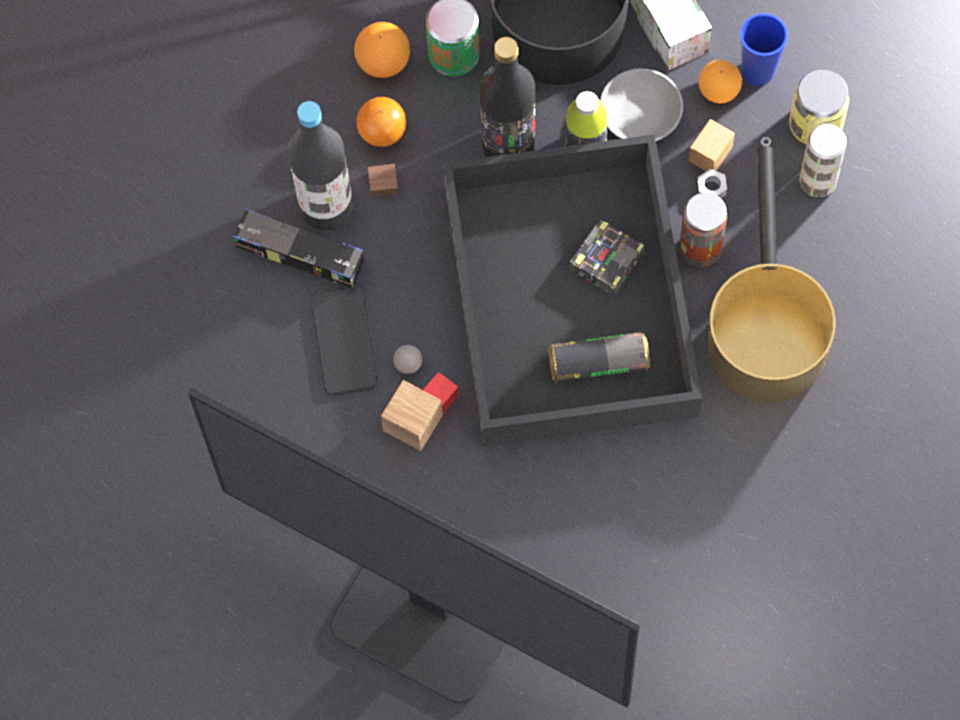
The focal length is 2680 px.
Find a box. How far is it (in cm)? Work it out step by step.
Position in the image: (606, 257)
Opposite edges: (590, 281), (622, 233)
Span in the image = sqrt((622 - 590)^2 + (281 - 233)^2) = 58 px
Actual span: about 8.4 cm
Distance from the camera = focal length * actual span / span in the image = 2680 * 8.4 / 58 = 388.1 cm
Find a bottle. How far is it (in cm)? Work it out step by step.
Position in the image: (586, 120)
Opposite edges: (566, 119), (606, 119)
Span in the image = 606 - 566 = 40 px
Actual span: about 5.6 cm
Distance from the camera = focal length * actual span / span in the image = 2680 * 5.6 / 40 = 375.2 cm
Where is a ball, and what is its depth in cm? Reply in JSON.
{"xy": [407, 359], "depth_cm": 370.0}
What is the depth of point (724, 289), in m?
3.677
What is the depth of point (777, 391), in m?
3.664
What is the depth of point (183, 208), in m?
3.832
